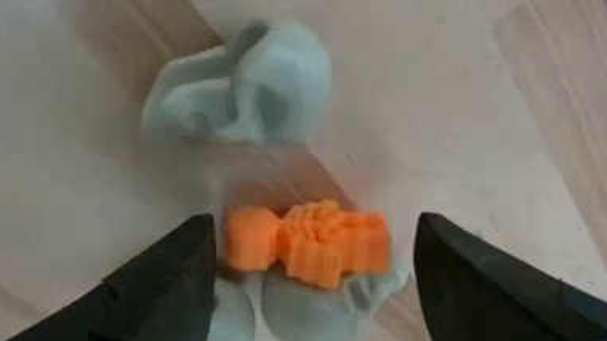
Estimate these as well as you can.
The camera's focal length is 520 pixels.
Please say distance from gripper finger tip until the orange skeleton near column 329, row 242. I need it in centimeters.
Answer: Around 0.2 cm, I'd say.
